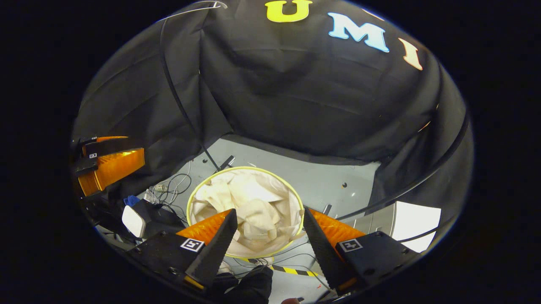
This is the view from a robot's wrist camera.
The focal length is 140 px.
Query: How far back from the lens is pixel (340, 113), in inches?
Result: 25.6 inches
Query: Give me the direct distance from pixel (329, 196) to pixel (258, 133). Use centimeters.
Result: 71.5 centimeters
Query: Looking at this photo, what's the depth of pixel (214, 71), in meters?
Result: 0.639 meters
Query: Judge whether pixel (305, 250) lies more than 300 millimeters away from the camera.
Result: yes
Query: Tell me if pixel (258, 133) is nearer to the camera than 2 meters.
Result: yes
